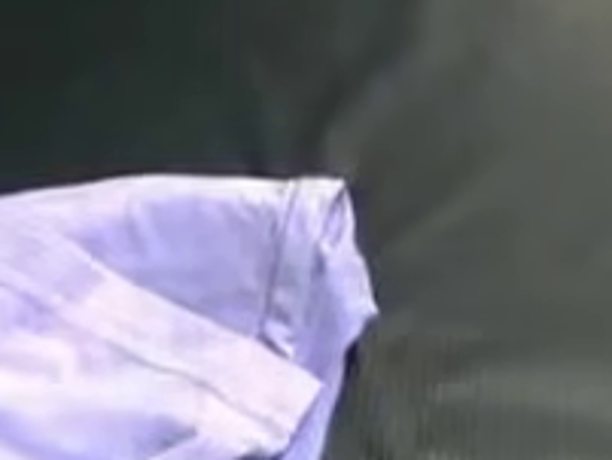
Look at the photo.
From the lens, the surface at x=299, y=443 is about 26 cm away.
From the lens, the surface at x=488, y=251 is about 32 cm away.
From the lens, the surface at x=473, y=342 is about 29 cm away.
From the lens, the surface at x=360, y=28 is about 40 cm away.
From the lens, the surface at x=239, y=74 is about 38 cm away.
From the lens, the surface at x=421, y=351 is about 29 cm away.
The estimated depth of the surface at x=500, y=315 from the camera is 30 cm.
